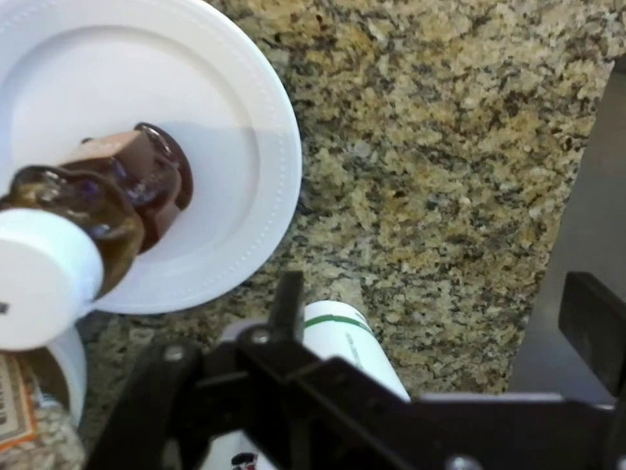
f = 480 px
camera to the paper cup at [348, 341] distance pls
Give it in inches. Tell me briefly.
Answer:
About 10.6 inches.
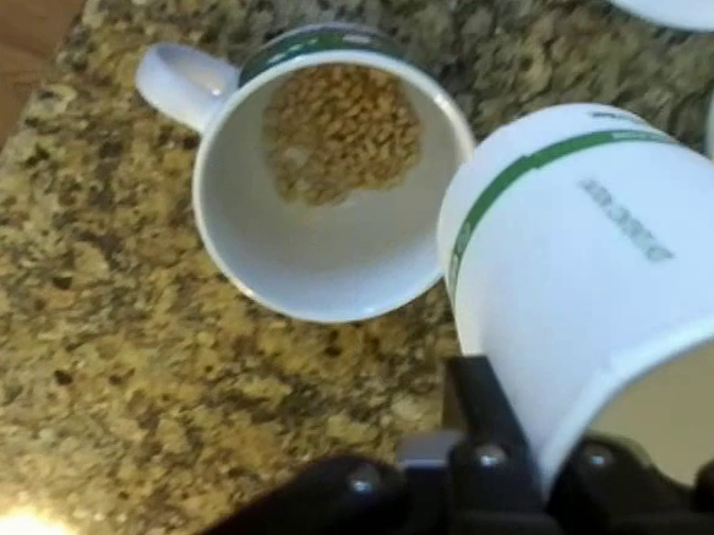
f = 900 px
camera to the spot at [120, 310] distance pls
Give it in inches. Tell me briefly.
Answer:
About 19.9 inches.
